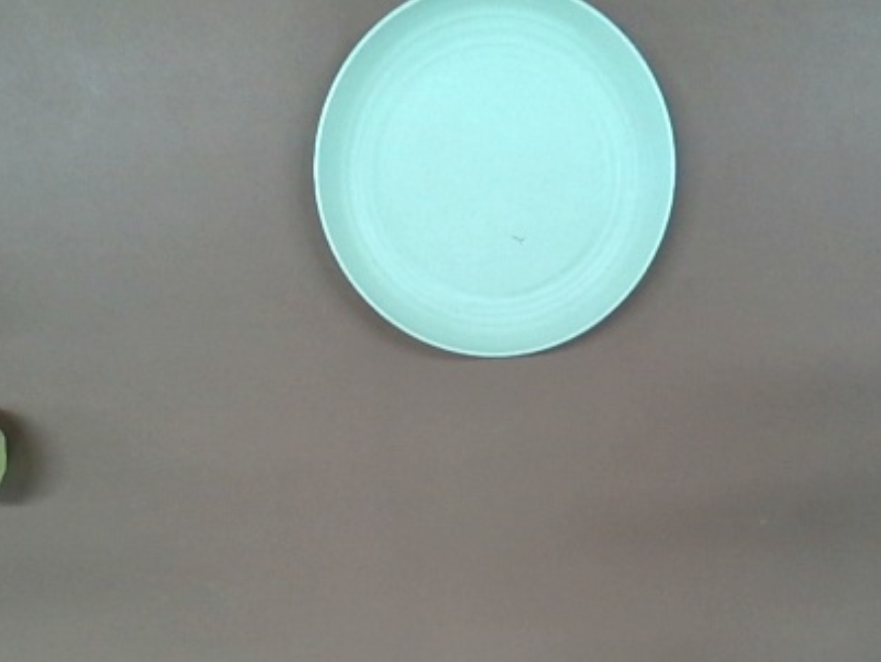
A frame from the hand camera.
The range from the camera to the green plate near 496,139 is 542mm.
The real-world width of the green plate near 496,139 is close to 226mm.
